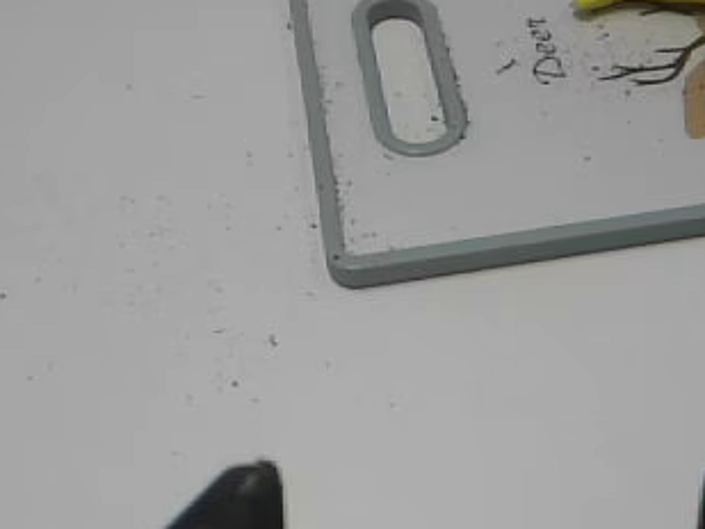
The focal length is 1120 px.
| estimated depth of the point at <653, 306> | 41.1 centimetres |
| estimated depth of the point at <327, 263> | 43.3 centimetres |
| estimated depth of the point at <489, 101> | 47.9 centimetres |
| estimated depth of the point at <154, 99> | 50.4 centimetres |
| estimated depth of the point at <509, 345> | 40.5 centimetres |
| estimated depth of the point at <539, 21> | 51.0 centimetres |
